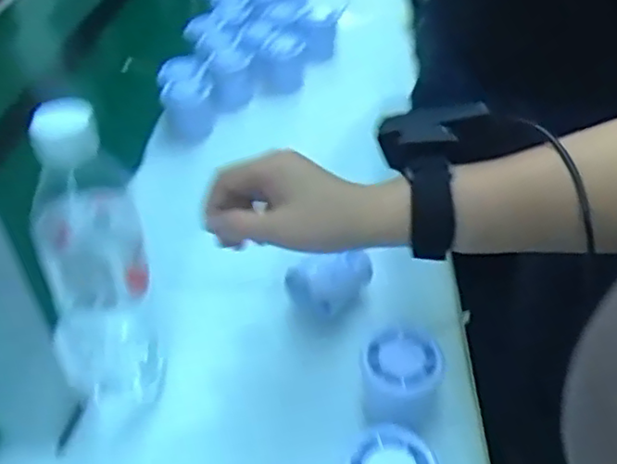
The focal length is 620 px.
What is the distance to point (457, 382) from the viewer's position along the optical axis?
1.491 feet

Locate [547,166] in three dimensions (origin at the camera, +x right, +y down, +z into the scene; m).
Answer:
(0.132, -0.036, 0.345)

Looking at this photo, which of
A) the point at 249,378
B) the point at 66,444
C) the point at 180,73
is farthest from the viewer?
the point at 180,73

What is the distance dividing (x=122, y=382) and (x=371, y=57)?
69.5 cm

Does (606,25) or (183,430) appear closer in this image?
(183,430)

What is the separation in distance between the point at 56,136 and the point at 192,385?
235 mm

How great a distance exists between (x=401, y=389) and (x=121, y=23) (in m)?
1.108

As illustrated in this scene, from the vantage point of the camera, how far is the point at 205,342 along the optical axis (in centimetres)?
52.1

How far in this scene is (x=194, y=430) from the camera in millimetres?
468

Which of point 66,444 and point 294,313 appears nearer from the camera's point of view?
point 66,444

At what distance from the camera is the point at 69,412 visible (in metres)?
0.449

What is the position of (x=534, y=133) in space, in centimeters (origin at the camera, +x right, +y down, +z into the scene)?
(12.9, -5.7, 35.6)

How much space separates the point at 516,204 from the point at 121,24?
1.125m

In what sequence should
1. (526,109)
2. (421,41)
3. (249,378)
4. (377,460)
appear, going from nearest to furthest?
1. (377,460)
2. (249,378)
3. (526,109)
4. (421,41)

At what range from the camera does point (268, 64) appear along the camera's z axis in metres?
0.812

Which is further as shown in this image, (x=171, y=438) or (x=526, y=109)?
(x=526, y=109)

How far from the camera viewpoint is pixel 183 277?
21.93 inches

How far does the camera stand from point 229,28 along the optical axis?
0.871 metres

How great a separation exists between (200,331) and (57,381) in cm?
12.1

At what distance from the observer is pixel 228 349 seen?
1.706 ft

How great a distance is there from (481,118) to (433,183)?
0.050 metres

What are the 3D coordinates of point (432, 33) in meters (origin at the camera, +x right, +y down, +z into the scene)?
(0.132, -0.210, 0.660)

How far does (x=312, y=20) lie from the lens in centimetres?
88.9
